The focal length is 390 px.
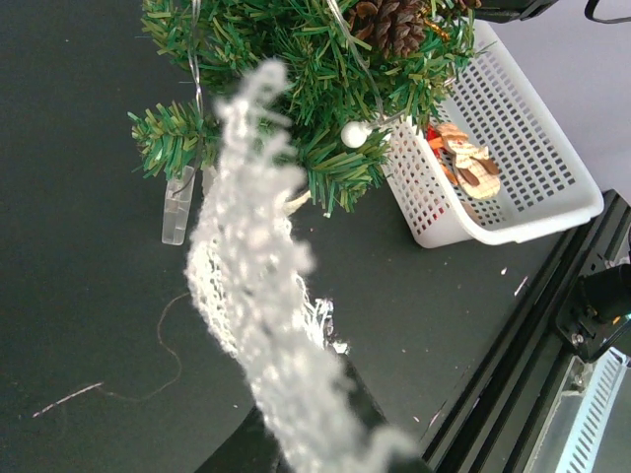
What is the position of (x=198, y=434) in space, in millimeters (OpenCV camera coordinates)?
(-87, 144, 284)

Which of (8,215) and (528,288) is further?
(528,288)

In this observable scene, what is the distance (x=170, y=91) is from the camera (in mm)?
410

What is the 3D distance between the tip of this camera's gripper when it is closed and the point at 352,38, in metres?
0.14

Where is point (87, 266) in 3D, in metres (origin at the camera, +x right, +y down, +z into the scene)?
(-0.182, 0.021, 0.304)

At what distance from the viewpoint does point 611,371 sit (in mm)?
491

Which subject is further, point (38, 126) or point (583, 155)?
point (583, 155)

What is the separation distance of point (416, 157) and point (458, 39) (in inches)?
7.65

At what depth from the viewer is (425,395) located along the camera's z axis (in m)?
0.37

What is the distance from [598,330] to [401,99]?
490mm

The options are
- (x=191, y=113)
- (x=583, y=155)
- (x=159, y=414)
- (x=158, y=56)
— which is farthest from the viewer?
(x=583, y=155)

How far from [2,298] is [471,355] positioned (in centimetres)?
42.6

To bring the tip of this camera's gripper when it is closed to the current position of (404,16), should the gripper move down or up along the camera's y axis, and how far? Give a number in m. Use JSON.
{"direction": "up", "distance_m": 0.131}

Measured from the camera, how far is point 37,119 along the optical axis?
339 mm

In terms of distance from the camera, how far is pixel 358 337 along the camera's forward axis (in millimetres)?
371

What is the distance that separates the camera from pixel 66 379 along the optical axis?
0.876 ft

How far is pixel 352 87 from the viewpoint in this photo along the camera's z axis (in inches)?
7.57

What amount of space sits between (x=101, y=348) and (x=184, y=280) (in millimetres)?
80

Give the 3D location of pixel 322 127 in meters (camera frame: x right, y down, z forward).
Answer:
(0.004, -0.066, 0.229)

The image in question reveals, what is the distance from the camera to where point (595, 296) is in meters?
0.50

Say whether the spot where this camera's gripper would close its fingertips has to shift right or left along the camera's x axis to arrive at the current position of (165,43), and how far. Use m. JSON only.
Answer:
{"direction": "left", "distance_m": 0.085}

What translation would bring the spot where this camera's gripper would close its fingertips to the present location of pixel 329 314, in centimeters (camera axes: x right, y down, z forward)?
(1.2, 3.9, 27.3)

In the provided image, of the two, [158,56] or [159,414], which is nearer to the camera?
[159,414]

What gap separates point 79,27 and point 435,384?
518mm

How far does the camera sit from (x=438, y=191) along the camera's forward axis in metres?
0.38

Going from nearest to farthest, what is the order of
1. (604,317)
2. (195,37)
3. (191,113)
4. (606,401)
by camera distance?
(195,37) → (191,113) → (606,401) → (604,317)

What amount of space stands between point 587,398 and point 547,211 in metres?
0.23
